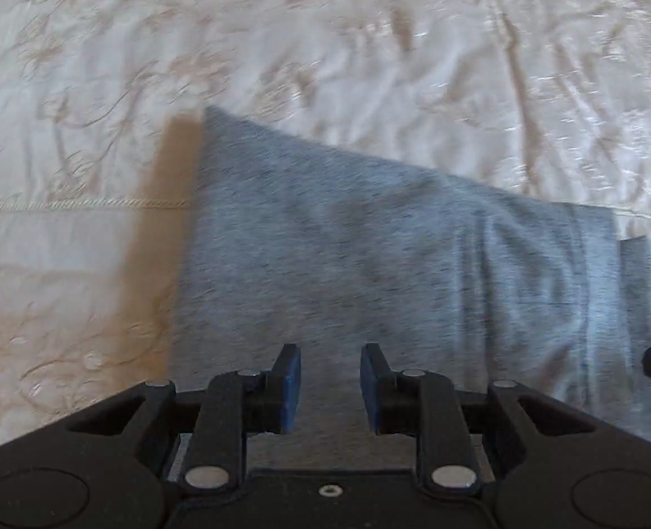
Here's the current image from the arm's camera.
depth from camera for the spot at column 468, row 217 0.270 m
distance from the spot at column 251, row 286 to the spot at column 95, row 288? 0.116 m
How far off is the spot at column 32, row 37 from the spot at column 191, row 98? 0.274 m
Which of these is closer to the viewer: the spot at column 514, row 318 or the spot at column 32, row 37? the spot at column 514, row 318
